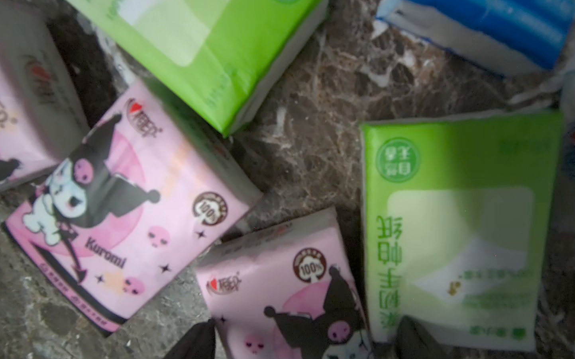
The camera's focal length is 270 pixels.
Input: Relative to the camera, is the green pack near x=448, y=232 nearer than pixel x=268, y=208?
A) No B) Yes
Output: B
